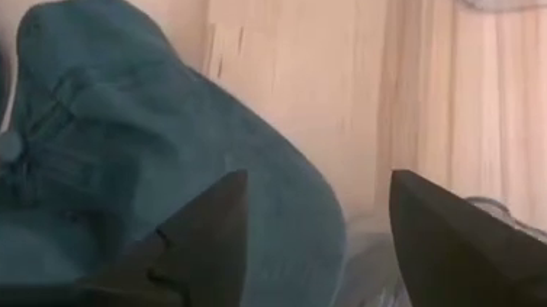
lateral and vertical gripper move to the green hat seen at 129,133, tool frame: left 0.078 m, down 0.028 m
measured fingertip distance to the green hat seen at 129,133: 0.127 m
